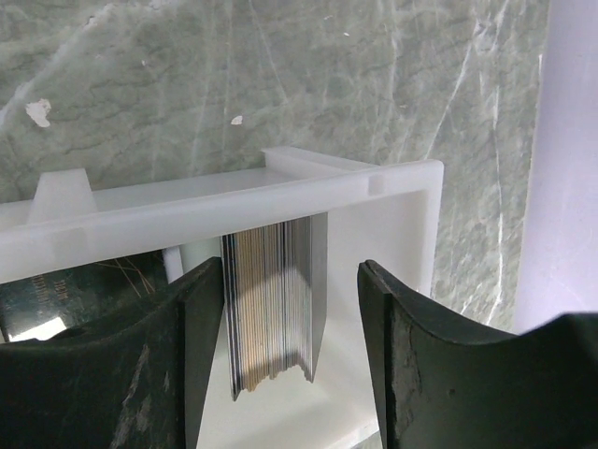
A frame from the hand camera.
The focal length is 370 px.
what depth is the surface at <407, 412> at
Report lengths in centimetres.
Roughly 8.0 centimetres from the viewpoint.
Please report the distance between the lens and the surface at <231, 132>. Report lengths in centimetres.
Approximately 17.3 centimetres.
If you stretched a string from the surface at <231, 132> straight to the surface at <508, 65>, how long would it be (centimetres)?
~22.2 centimetres
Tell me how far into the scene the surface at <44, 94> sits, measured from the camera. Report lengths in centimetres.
Depth: 13.2 centimetres.
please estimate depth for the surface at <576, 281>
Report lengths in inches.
It's 15.1 inches away.
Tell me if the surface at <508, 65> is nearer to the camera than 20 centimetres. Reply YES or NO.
NO
